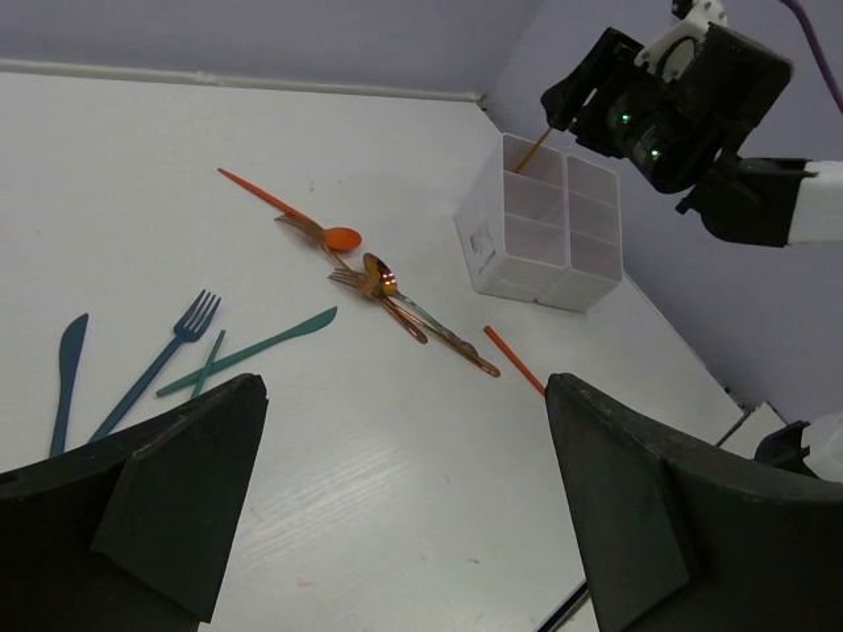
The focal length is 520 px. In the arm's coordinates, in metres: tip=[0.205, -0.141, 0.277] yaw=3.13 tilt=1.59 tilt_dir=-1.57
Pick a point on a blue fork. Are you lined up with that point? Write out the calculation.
Blue fork: pixel (189, 329)
Where the gripper would land, going straight down: (243, 591)
Error right in the picture ≈ -0.088 m
Error up in the picture ≈ 0.191 m
Picture right, in the arm's axes = (cos(yaw), sin(yaw)) = (cos(3.13), sin(3.13)) = (-1.000, 0.012)
Picture up, in the arm's axes = (-sin(yaw), cos(yaw)) = (-0.012, -1.000)
Move = error right × picture right + error up × picture up = -0.088 × (-1.000, 0.012) + 0.191 × (-0.012, -1.000) = (0.086, -0.192) m
New position = tip + move = (0.205, -0.141) + (0.086, -0.192) = (0.291, -0.333) m
Distance to move = √(0.086² + (-0.192)²) = 0.210 m
Lined up (within 0.02 m)? 0.210 ≥ 0.02, so no
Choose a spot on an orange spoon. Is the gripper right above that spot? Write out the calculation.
Orange spoon: pixel (344, 240)
Where the gripper would land, going straight down: (243, 591)
Error right in the picture ≈ 0.028 m
Error up in the picture ≈ 0.348 m
Picture right, in the arm's axes = (cos(yaw), sin(yaw)) = (cos(3.13), sin(3.13)) = (-1.000, 0.012)
Picture up, in the arm's axes = (-sin(yaw), cos(yaw)) = (-0.012, -1.000)
Move = error right × picture right + error up × picture up = 0.028 × (-1.000, 0.012) + 0.348 × (-0.012, -1.000) = (-0.032, -0.348) m
New position = tip + move = (0.205, -0.141) + (-0.032, -0.348) = (0.173, -0.489) m
Distance to move = √((-0.032)² + (-0.348)²) = 0.349 m
Lined up (within 0.02 m)? 0.349 ≥ 0.02, so no
